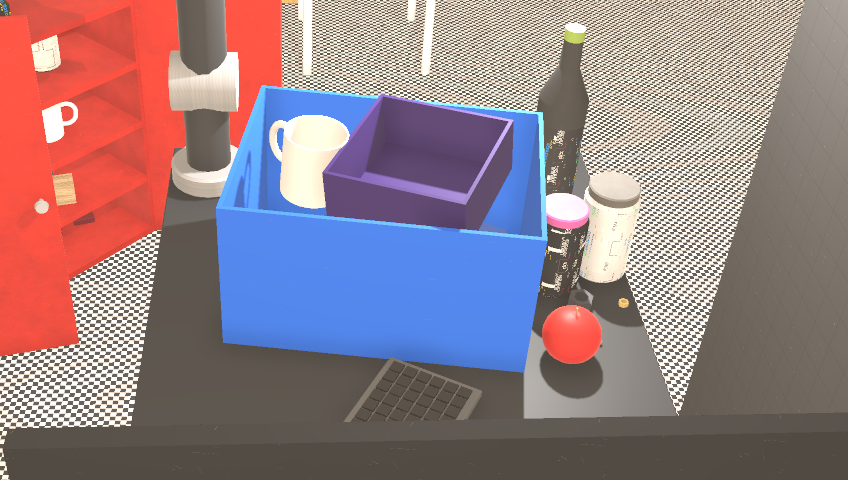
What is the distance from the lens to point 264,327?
144.1cm

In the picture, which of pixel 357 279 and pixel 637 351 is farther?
pixel 637 351

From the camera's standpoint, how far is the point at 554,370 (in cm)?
146.6

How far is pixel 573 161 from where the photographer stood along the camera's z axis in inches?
67.24

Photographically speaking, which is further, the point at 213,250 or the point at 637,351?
the point at 213,250

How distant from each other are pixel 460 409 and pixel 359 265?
219 mm

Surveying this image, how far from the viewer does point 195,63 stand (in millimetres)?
1599

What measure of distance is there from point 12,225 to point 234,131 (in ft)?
1.91

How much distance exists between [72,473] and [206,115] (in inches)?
35.98

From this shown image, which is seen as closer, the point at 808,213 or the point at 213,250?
the point at 213,250

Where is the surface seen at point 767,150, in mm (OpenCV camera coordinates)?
(594, -155, 1913)

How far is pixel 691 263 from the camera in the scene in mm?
2877

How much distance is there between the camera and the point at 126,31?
2492 millimetres

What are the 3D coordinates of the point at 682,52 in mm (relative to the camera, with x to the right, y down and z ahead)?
(894, -648, 3824)

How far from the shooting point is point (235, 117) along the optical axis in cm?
258.9

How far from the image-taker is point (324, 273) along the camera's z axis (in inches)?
54.29

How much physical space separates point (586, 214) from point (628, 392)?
0.25m

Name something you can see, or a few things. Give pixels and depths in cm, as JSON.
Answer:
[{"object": "bottle", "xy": [564, 114], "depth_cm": 164.5}, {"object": "bin", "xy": [420, 163], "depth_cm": 152.1}]
